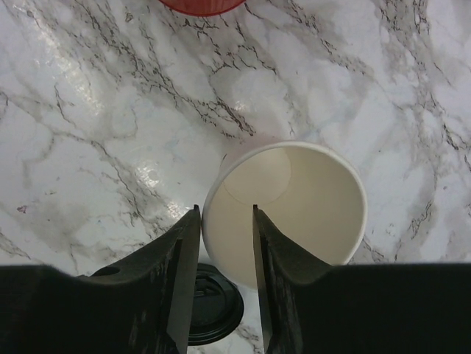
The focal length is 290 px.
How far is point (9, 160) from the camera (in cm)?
23.6
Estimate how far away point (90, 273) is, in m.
0.271
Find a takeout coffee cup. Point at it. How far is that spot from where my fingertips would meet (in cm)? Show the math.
Where the fingertips would meet: pixel (225, 216), depth ≈ 14.9 cm
Takeout coffee cup: pixel (309, 199), depth ≈ 21.2 cm
Forward = object depth - fingertip depth = 21.2 - 14.9 = 6.3 cm
Right of the fingertips ≈ 5.9 cm
Down from the fingertips ≈ -0.4 cm
Distance = sqrt(forward^2 + right^2 + down^2) = sqrt(6.3^2 + 5.9^2 + (-0.4)^2) = 8.6 cm
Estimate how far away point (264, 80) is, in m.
0.236
